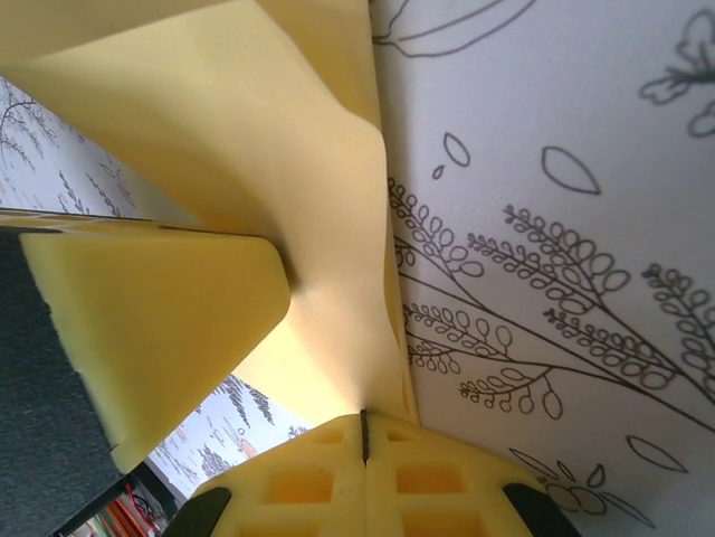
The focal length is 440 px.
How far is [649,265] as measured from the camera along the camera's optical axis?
0.045 meters

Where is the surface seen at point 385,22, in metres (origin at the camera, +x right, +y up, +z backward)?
(0.003, 0.029, -0.051)

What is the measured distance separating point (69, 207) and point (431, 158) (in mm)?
169

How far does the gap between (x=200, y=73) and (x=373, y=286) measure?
4.2 centimetres

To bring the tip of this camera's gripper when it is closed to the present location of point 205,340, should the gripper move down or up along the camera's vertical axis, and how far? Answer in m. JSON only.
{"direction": "up", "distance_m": 0.024}

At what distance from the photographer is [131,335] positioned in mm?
61

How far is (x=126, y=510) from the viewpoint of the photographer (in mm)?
475

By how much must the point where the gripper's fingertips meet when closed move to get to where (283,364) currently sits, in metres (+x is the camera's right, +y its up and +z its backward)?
(-0.020, 0.012, -0.013)

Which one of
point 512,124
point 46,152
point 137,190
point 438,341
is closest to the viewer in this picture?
point 512,124

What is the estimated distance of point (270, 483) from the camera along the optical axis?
0.066 metres

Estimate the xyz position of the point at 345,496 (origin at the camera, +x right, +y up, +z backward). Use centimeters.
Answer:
(-0.2, -3.2, -6.0)

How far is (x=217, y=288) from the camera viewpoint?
72mm

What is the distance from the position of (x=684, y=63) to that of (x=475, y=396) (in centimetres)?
5.1

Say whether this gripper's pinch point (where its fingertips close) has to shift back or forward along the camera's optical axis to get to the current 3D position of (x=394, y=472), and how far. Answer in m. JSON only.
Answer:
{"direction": "back", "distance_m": 0.026}

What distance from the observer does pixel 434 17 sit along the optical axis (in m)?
0.048

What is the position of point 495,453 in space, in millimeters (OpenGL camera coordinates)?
(22, -31, -72)

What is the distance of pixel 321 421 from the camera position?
4.23 inches

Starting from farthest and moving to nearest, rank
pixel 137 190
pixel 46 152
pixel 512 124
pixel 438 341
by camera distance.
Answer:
pixel 46 152 → pixel 137 190 → pixel 438 341 → pixel 512 124

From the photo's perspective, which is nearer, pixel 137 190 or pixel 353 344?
pixel 353 344

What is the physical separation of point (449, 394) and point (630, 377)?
0.029 meters

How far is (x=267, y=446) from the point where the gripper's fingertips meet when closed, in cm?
6.3

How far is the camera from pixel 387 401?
84 millimetres

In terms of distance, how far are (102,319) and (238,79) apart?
1.51 inches

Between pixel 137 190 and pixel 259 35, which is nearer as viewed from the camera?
pixel 259 35

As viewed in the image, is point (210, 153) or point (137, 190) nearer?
point (210, 153)

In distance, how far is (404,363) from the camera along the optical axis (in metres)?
0.076
